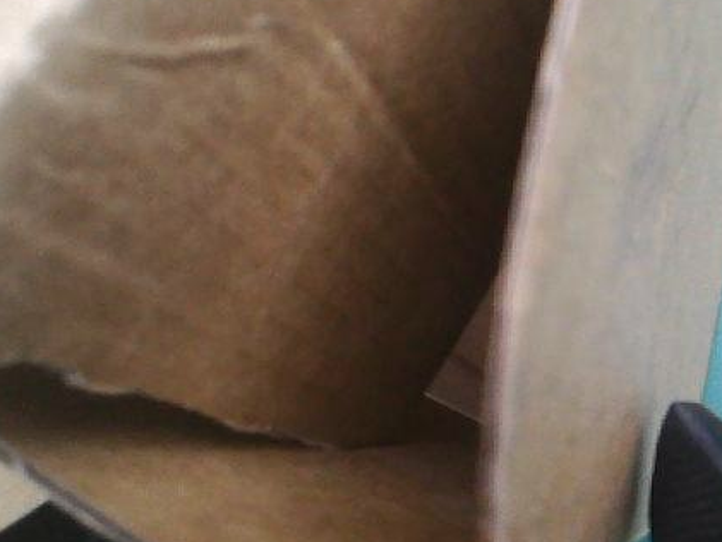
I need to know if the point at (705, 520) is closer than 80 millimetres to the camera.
No
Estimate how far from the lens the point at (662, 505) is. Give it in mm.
114 millimetres
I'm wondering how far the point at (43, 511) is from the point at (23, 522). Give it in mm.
3 millimetres
